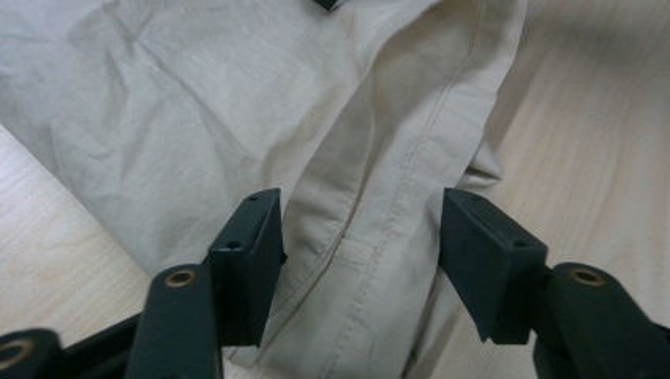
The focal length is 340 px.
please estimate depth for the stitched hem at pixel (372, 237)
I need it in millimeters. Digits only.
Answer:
117
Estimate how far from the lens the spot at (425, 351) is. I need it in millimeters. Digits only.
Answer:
103
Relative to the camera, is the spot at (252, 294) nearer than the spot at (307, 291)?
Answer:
Yes
